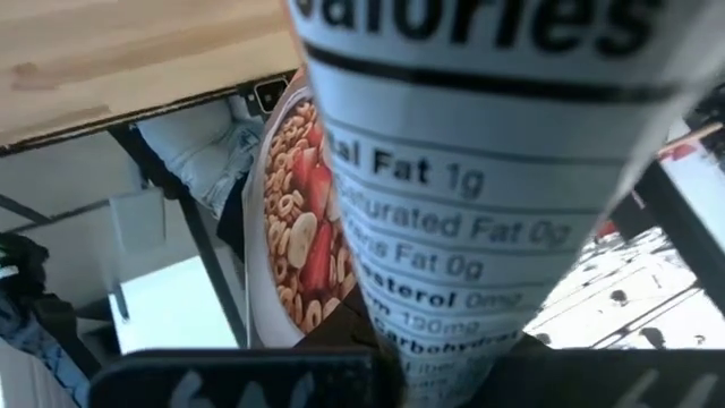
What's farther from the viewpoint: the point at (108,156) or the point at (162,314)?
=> The point at (162,314)
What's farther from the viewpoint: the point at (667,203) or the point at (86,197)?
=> The point at (86,197)
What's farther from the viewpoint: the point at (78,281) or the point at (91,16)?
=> The point at (78,281)
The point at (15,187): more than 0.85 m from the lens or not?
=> Yes
